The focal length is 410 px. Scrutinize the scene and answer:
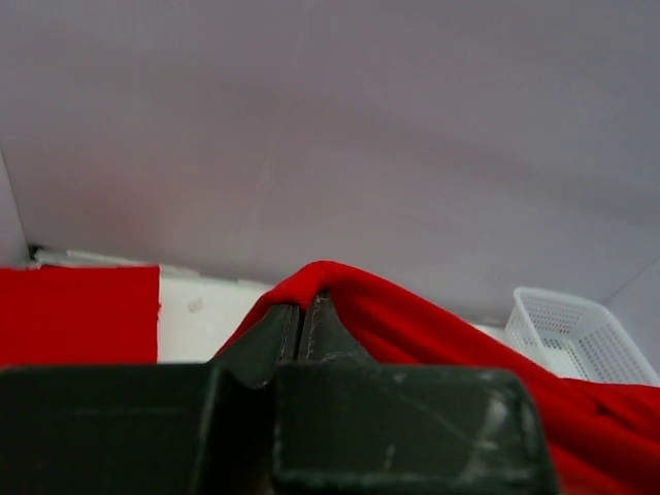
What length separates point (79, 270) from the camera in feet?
2.02

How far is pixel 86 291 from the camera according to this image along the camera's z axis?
0.60 metres

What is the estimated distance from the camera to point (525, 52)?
538 mm

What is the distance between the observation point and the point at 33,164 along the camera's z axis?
0.61m

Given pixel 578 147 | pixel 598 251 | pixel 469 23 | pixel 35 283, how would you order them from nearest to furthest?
pixel 469 23 → pixel 35 283 → pixel 578 147 → pixel 598 251

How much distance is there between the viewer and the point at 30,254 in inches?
28.16

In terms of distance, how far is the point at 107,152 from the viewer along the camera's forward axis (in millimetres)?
602

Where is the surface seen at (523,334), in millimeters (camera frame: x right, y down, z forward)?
(416, 172, 831)

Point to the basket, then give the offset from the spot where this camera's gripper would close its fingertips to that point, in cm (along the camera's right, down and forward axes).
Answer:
(578, 330), offset (60.6, 16.9, 79.2)

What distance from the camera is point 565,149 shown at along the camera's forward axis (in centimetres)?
64.7

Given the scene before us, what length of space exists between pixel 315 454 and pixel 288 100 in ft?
1.91

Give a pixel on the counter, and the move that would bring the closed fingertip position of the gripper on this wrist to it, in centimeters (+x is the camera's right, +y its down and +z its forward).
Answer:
(196, 309), offset (-21.4, 8.5, 55.7)

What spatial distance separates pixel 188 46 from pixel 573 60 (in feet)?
1.70

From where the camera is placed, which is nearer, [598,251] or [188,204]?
[188,204]

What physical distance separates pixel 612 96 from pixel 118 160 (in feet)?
2.44

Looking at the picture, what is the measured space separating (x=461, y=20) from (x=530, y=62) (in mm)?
121

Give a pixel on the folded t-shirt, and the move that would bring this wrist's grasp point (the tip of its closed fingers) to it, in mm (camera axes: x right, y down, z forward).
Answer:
(77, 315), offset (-340, 73, 417)

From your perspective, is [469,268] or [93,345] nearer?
[93,345]

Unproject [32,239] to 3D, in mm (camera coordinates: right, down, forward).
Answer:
(-512, -21, 708)

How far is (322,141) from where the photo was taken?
0.61 m
